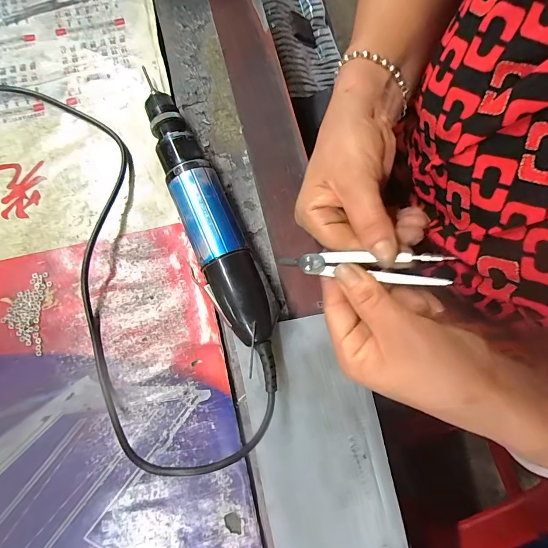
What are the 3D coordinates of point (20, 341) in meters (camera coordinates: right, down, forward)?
(-0.197, 0.052, 0.270)

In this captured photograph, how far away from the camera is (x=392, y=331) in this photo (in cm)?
21.1

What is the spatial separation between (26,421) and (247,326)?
0.18 metres

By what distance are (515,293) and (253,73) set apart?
272 mm

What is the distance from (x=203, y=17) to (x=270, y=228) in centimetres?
21.1

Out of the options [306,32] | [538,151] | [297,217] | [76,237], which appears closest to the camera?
[538,151]

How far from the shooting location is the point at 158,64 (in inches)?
12.13

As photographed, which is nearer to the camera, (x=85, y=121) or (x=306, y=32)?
(x=85, y=121)

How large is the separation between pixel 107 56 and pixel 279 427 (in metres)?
0.35

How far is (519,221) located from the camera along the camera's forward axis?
0.19m

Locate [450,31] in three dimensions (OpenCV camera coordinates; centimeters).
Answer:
(10.5, -14.6, 21.0)

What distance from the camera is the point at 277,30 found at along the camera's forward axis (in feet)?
2.99

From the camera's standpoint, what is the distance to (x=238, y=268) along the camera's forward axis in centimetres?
25.0

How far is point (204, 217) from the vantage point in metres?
0.26

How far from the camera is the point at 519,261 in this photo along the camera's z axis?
190mm

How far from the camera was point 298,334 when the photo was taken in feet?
0.90

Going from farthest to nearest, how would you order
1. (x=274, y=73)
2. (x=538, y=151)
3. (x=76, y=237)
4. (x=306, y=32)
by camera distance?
(x=306, y=32), (x=274, y=73), (x=76, y=237), (x=538, y=151)

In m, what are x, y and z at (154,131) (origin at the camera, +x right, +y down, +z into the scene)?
(-0.098, -0.116, 0.283)

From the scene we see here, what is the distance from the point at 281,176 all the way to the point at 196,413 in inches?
8.01

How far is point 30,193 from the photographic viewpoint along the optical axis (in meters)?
0.29

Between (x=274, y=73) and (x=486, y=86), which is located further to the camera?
(x=274, y=73)

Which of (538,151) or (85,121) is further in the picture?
(85,121)

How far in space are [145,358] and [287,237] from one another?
0.489 ft
